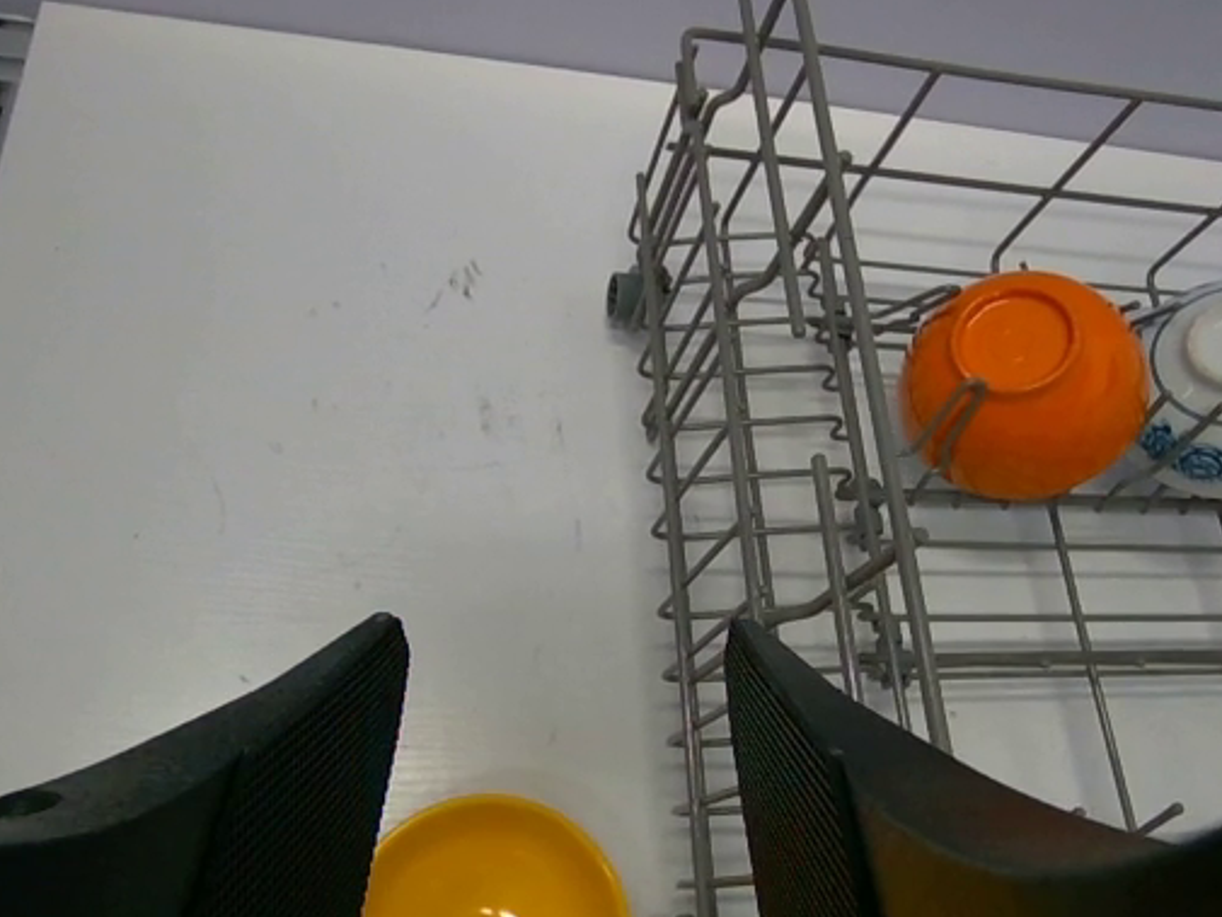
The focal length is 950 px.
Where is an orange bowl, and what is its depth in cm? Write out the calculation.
Location: (1051, 361)
Opposite edges: (941, 471), (1109, 303)
Span in pixels = sqrt((1109 - 941)^2 + (471 - 303)^2) = 238 px
True span ≈ 10.7 cm
Distance = focal length * true span / span in pixels = 950 * 10.7 / 238 = 42.7 cm
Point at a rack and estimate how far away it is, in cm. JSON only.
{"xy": [1143, 652], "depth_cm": 48.4}
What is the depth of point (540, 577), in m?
0.46
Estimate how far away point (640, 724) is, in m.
0.44
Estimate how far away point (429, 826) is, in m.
0.36
